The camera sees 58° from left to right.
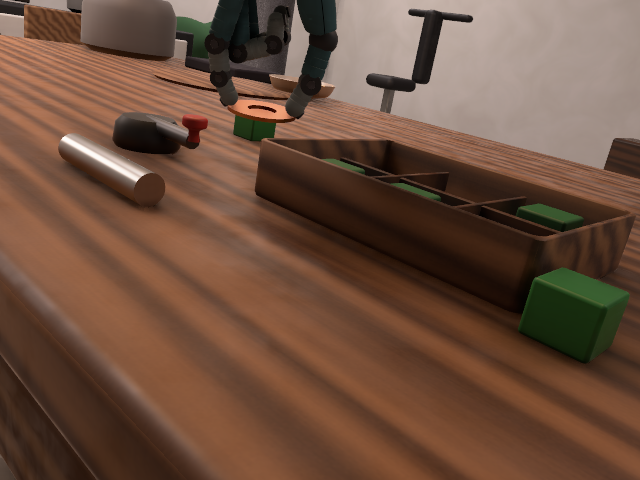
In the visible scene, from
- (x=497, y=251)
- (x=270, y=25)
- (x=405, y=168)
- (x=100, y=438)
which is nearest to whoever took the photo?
(x=100, y=438)

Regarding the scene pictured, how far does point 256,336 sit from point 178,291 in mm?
62

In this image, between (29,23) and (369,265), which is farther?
(29,23)

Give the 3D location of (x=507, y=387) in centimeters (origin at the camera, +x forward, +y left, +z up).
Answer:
(29.1, -9.4, -7.4)

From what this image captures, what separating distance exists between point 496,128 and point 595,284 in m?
5.026

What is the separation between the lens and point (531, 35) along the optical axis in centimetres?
477.1

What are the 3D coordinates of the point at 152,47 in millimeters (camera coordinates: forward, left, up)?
(1855, 536, 617)

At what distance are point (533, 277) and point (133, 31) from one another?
1.741m

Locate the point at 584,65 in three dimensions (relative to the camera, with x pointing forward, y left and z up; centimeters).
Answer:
(451.5, -206.2, 136.0)

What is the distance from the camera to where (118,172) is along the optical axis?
0.468 m

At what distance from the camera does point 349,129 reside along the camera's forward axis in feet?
3.679

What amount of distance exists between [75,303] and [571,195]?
43.6 centimetres

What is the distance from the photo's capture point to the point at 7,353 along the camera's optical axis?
0.321m

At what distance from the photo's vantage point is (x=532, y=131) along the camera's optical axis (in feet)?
15.941

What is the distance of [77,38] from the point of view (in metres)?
2.579

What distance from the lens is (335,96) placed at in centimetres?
631.8

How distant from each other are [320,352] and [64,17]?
2682 millimetres

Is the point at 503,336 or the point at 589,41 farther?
the point at 589,41

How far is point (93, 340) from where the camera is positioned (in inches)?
10.54

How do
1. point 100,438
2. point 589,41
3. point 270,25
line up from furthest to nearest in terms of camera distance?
1. point 589,41
2. point 270,25
3. point 100,438

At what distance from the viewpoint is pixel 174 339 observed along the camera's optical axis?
28.0 centimetres

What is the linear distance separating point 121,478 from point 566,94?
501.3 cm
